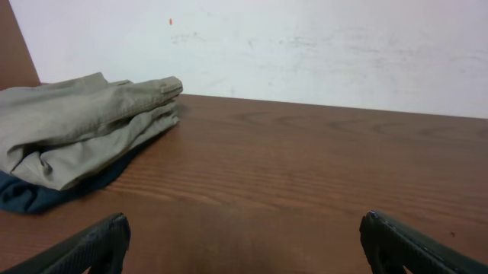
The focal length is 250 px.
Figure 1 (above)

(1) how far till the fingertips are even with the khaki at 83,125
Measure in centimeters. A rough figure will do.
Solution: 22cm
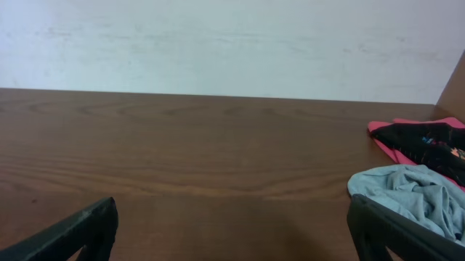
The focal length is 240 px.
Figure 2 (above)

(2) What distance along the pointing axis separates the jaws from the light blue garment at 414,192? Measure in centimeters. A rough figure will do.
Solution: 16cm
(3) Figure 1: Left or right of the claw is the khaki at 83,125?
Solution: left
